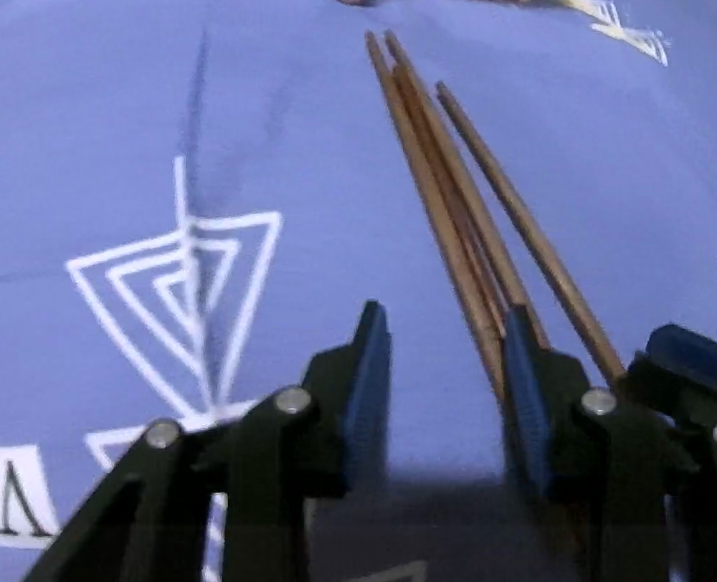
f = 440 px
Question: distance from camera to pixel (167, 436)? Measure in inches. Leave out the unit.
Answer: 3.0

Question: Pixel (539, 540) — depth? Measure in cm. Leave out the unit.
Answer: 11.6

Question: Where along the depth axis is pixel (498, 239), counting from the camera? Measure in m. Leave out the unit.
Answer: 0.151

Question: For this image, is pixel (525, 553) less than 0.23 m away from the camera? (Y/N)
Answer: Y

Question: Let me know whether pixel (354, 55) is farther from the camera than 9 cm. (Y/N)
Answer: Y

